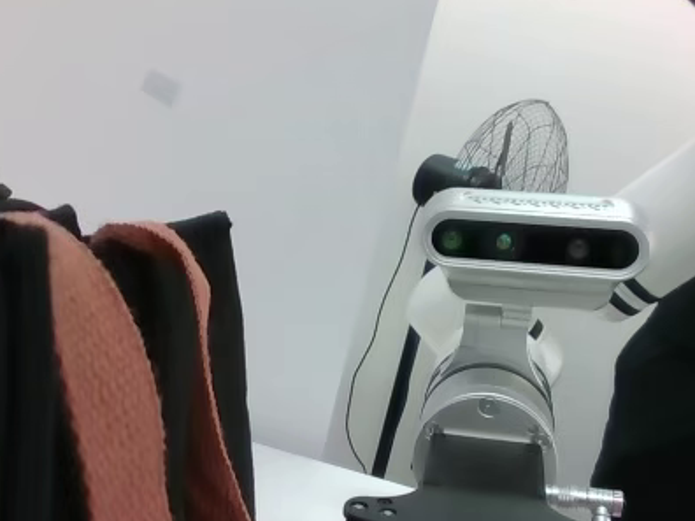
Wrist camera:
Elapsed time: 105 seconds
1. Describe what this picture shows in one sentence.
A silver and white robot arm with a camera mounted on it stands in front of a pale wall with a black fan behind it, while black fabric with reddish-orange straps hangs on the left.
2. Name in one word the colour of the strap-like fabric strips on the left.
Orange
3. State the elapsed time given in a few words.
105 seconds
4. Seen from the camera, which is farther off, the standing fan at (513, 149) or the point at (315, 500)?
the standing fan at (513, 149)
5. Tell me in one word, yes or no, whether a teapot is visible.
No
